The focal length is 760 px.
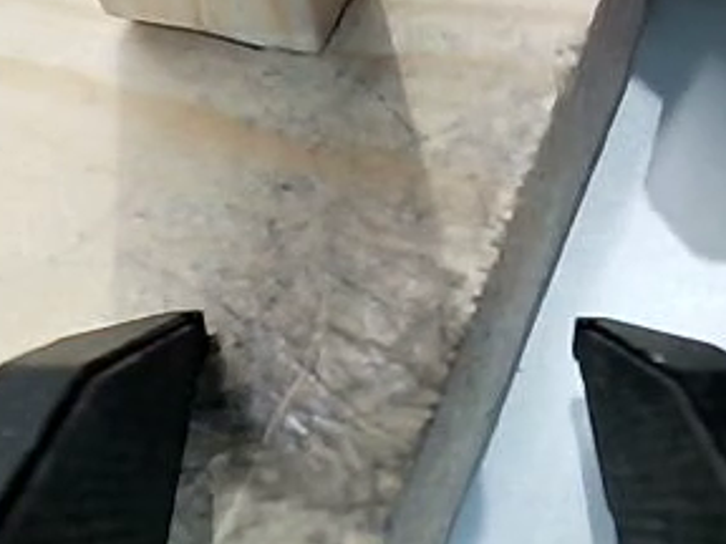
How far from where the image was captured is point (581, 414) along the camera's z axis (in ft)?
0.37

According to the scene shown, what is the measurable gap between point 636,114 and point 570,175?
0.02 metres

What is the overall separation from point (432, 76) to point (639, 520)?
2.53 inches

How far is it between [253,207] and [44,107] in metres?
0.04

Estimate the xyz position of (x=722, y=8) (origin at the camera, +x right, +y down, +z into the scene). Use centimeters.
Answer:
(6.4, -4.7, 13.5)

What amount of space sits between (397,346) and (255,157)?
0.04 m

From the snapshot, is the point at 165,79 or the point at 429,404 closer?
the point at 429,404

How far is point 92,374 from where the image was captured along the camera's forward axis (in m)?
0.07

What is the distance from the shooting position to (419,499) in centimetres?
9.2

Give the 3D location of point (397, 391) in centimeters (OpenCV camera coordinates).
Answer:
(0.4, 1.4, 9.0)

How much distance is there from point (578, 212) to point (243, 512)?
0.07 meters

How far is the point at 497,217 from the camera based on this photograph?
0.10 metres

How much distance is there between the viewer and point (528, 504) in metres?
0.11

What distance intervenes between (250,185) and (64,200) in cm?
3.0

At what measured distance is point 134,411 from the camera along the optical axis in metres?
0.08

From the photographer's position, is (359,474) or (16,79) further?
(16,79)

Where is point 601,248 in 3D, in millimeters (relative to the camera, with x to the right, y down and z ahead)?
(39, -4, 123)

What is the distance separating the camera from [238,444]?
0.09 metres

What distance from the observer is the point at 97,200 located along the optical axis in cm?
11.5

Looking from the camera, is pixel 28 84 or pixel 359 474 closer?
pixel 359 474

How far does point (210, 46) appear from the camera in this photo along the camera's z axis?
123mm
